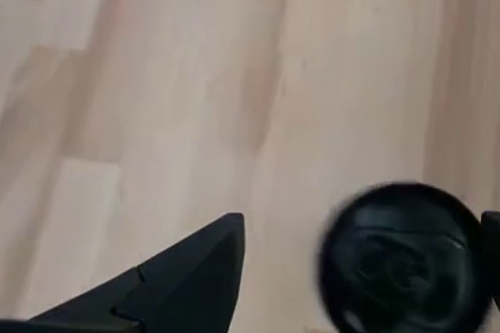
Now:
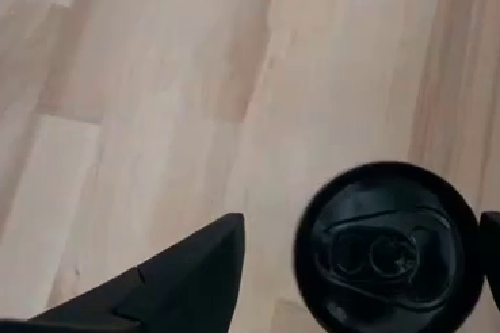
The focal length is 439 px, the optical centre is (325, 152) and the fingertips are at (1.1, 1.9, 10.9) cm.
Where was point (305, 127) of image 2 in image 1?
[321, 153]
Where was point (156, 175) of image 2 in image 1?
[177, 209]
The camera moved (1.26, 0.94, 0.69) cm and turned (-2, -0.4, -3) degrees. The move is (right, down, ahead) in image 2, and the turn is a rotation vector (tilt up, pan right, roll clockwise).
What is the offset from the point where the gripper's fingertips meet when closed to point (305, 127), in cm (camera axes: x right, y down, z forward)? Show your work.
Same point in image 1: (321, 153)
Lens distortion: small
With the camera's turn undone = (321, 153) rotated by (2, 0.4, 3) degrees = (324, 138)
Disparity in x = 324 − 305 = 19 px
Pixels from centre = 324 − 325 = -1 px
Depth = (focal length × move right − pixels from centre × move ahead) / disparity = (439 × 1.26 − (-1) × 0.69) / 19 = (553.14 − (-0.69)) / 19 = 553.83 / 19 = 29.1 cm
Right of the camera = (x − centre x) × depth / focal length = (305 − 325) × 29.1 / 439 = -1.3 cm
Down from the camera = (y − centre y) × depth / focal length = (127 − 152) × 29.1 / 439 = -1.7 cm
From the fingertips = (right, down, depth) − fingertips = (-1.3, -1.7, 29.1) − (1.1, 1.9, 10.9) = (-2.4, -3.6, 18.2) cm
If I closed now, would that point be between the fingertips? no
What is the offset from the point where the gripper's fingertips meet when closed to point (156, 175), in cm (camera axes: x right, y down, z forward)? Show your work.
Same point in image 1: (177, 209)
Lens distortion: small
With the camera's turn undone = (177, 209) rotated by (2, 0.4, 3) degrees = (179, 186)
Disparity in x = 179 − 156 = 23 px
Pixels from centre = 179 − 325 = -146 px
Depth = (focal length × move right − pixels from centre × move ahead) / disparity = (439 × 1.26 − (-146) × 0.69) / 23 = (553.14 − (-100.74)) / 23 = 653.88 / 23 = 28.4 cm
Right of the camera = (x − centre x) × depth / focal length = (156 − 325) × 28.4 / 439 = -10.9 cm
Down from the camera = (y − centre y) × depth / focal length = (175 − 152) × 28.4 / 439 = 1.5 cm
From the fingertips = (right, down, depth) − fingertips = (-10.9, 1.5, 28.4) − (1.1, 1.9, 10.9) = (-12.0, -0.4, 17.5) cm
If I closed now, would that point be between the fingertips? no
